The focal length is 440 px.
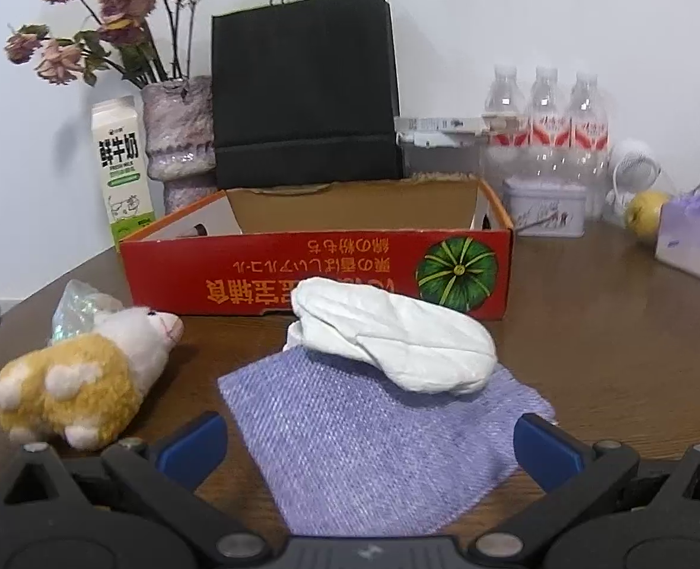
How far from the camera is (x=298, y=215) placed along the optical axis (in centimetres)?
55.4

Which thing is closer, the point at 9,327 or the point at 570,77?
the point at 9,327

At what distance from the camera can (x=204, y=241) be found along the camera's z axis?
0.335 metres

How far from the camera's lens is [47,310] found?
42.7cm

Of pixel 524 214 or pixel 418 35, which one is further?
pixel 418 35

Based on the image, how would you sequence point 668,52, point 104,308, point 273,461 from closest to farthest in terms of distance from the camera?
1. point 273,461
2. point 104,308
3. point 668,52

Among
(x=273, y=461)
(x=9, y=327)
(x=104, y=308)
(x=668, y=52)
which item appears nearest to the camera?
(x=273, y=461)

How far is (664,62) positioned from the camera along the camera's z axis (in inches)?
19.75

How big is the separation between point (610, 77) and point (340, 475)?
681 mm

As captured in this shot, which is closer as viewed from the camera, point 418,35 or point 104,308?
point 104,308

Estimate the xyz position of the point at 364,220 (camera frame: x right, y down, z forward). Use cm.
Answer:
(1.8, -7.9, 54.1)

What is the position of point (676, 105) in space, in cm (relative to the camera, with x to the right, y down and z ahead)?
(51.8, -30.1, 52.3)

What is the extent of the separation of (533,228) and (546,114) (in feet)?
0.617

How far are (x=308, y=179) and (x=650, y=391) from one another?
1.568 feet

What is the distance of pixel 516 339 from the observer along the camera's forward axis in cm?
29.3

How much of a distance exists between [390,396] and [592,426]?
118 millimetres

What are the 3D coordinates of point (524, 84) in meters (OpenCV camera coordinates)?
(0.255, -0.304, 0.575)

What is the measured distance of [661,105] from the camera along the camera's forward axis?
1.742ft

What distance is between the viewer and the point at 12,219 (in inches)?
33.24

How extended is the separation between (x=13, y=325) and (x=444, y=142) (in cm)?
56.2

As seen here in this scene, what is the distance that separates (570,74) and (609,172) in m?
0.162

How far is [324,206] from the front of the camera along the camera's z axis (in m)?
0.544

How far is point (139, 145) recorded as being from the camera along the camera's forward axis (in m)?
0.577
